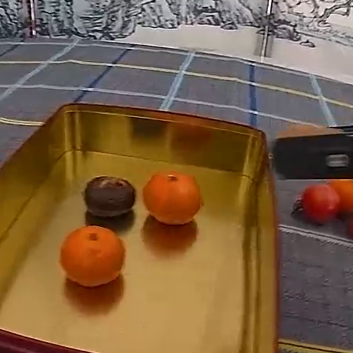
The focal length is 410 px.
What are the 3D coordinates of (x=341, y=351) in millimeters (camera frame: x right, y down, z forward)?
(103, 100, 220)

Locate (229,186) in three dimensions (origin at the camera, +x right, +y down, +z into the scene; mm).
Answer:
(45, 8, 350)

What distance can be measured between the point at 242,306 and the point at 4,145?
274 mm

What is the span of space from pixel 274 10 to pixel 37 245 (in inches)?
29.27

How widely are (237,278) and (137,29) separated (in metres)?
0.70

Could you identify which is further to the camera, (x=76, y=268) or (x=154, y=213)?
(x=154, y=213)

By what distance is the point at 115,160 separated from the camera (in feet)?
1.21

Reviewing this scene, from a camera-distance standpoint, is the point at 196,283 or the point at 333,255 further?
the point at 333,255

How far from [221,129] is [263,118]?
15.7 cm

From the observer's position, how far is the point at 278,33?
2.753ft

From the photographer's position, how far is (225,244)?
0.29 meters

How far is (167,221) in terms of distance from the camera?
290 millimetres

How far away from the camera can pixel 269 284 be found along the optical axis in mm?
208

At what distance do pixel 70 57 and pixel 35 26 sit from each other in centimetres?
26.0

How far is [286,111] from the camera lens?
0.52m

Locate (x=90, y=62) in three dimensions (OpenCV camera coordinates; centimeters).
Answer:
(-12.8, -18.0, 61.8)

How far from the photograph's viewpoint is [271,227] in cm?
24.0

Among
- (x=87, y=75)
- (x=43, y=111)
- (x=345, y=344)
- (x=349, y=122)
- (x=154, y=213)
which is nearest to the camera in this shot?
(x=345, y=344)

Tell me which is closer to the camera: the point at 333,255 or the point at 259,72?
the point at 333,255

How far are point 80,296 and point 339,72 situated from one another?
2.664 feet

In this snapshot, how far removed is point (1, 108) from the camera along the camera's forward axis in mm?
458

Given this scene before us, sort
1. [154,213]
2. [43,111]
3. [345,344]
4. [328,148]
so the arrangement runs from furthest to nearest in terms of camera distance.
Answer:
1. [43,111]
2. [154,213]
3. [345,344]
4. [328,148]

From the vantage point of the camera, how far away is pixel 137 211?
1.024ft
